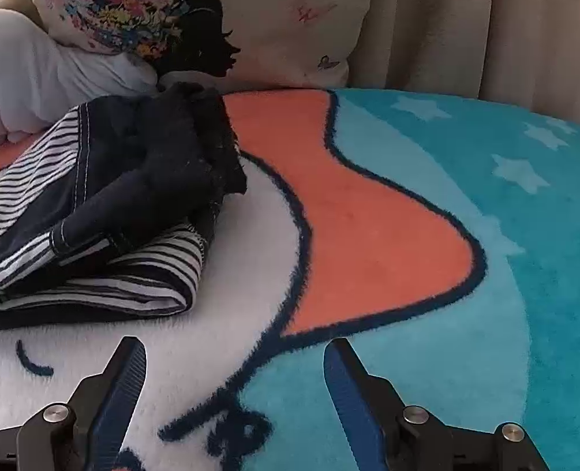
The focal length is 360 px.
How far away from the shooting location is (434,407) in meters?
0.119

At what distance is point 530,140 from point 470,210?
17.4cm

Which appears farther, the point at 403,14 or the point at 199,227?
the point at 403,14

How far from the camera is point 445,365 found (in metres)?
0.133

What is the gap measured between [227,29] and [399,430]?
0.298 m

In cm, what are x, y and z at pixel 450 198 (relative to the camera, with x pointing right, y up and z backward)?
(10.7, 2.4, -21.7)

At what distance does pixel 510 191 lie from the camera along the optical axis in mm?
226

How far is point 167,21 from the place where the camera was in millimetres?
245

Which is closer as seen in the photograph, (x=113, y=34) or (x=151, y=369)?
(x=151, y=369)

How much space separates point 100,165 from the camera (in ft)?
0.556

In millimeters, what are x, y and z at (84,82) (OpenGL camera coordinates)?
(-200, 158, -288)

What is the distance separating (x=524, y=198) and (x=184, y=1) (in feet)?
0.986

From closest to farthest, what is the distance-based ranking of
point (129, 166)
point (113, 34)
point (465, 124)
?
point (129, 166), point (113, 34), point (465, 124)

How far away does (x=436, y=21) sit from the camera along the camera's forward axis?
312mm

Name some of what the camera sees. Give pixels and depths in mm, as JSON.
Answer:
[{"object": "blanket", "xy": [501, 315], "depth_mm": 151}]

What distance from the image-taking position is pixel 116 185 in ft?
0.455

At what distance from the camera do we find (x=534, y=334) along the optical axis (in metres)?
0.142

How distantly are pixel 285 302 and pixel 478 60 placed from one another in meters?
0.368
